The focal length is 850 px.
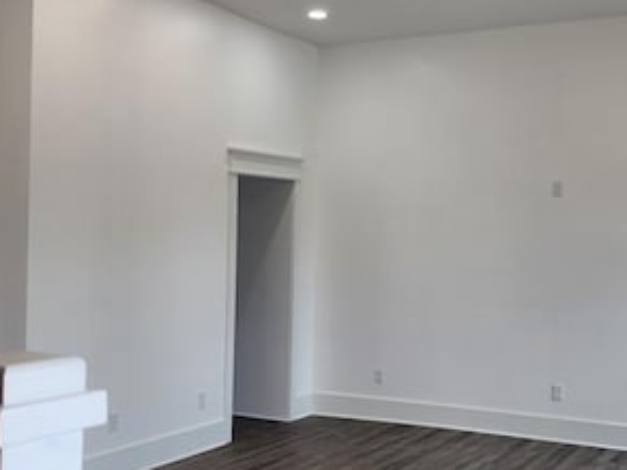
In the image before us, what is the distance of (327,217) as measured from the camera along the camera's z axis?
725 centimetres

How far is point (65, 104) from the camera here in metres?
4.99

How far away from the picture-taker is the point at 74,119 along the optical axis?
5.05 m

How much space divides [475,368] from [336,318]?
4.23 feet

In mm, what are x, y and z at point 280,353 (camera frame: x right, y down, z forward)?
(-266, 973, 7077)

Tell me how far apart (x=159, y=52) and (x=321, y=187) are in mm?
2131

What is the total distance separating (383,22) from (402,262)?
192 centimetres

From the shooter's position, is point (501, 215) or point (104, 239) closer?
point (104, 239)

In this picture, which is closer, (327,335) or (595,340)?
(595,340)

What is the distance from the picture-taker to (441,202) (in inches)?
264

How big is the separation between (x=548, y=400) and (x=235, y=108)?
320cm

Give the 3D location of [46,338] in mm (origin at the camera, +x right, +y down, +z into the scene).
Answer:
(-1486, 573, 4907)

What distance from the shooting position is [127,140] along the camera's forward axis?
539 cm

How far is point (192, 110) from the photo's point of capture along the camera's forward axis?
5882 mm

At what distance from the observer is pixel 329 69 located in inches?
286

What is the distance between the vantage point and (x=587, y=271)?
240 inches

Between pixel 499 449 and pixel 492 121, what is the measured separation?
246 centimetres

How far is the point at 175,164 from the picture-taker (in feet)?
18.9

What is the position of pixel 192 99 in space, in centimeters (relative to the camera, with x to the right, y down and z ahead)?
(-83, -93, 588)

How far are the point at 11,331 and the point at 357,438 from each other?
271 centimetres
